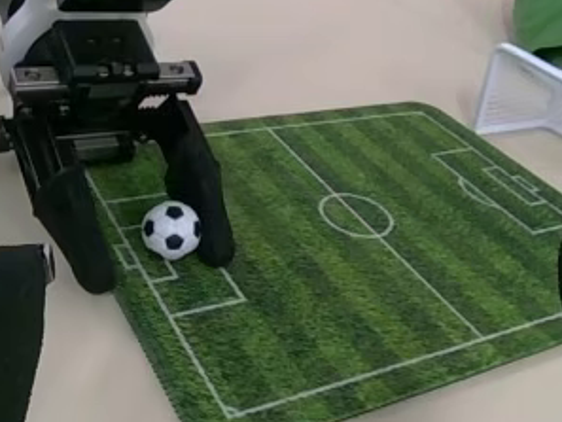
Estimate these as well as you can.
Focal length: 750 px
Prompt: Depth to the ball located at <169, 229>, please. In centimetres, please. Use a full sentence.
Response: Relative to the camera, the ball located at <169, 229> sits at a depth of 28.9 cm.

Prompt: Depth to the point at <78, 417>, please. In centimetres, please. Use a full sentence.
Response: Relative to the camera, the point at <78, 417> sits at a depth of 22.7 cm.

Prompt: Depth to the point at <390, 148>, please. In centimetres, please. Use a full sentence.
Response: Relative to the camera, the point at <390, 148> sits at a depth of 40.7 cm.

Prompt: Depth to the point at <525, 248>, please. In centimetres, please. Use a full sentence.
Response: Relative to the camera, the point at <525, 248> sits at a depth of 33.8 cm.

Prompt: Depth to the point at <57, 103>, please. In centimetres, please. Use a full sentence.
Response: Relative to the camera, the point at <57, 103> sits at a depth of 29.5 cm.

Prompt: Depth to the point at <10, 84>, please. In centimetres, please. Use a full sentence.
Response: Relative to the camera, the point at <10, 84> sits at a depth of 28.9 cm.

